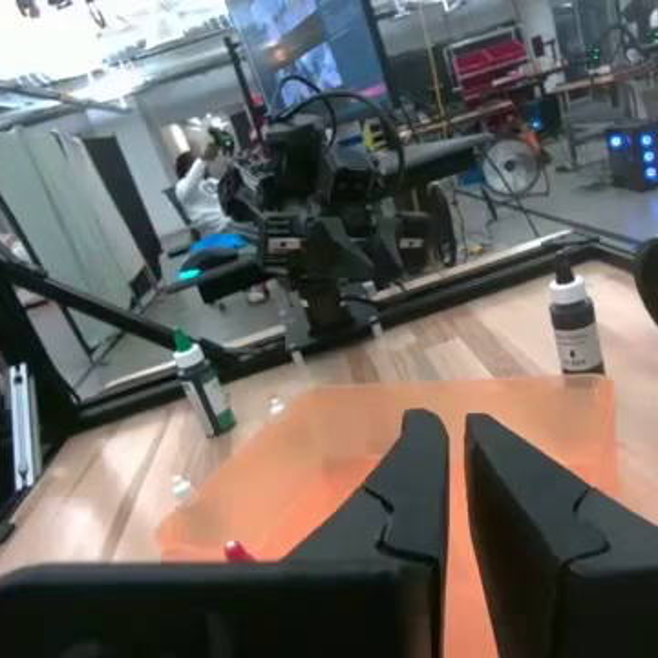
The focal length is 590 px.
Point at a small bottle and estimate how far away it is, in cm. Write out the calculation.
Pixel: (194, 366)
Opposite edges: (176, 329), (222, 431)
Size in the image = √((222 - 176)² + (431 - 329)²) = 112 px
True size ≈ 11.7 cm
Distance = focal length · true size / size in the image = 590 · 11.7 / 112 = 61.6 cm
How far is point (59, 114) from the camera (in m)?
4.14
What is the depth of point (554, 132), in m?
4.50
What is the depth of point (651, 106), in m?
4.37
